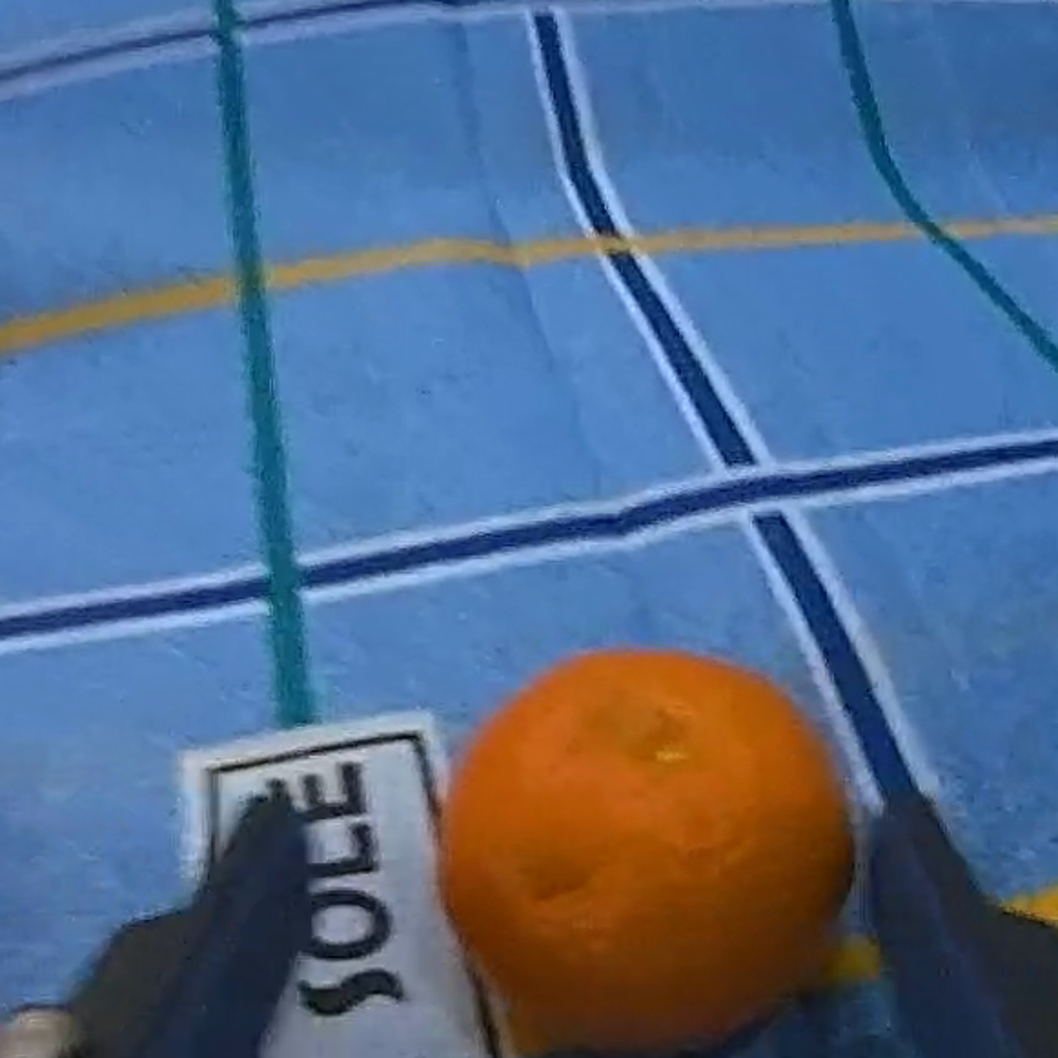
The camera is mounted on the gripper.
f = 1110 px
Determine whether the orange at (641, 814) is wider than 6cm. No.
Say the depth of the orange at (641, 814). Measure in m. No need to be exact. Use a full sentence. The orange at (641, 814) sits 0.11m from the camera.
